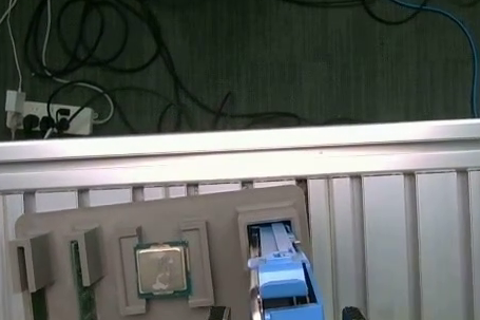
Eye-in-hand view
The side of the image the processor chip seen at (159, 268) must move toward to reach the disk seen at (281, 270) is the right.
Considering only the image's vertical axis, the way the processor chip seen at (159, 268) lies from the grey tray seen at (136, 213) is down.
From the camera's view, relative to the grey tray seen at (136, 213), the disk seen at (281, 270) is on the right.
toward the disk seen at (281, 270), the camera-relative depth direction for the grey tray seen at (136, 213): closer
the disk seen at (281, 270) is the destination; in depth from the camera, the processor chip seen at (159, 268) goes closer
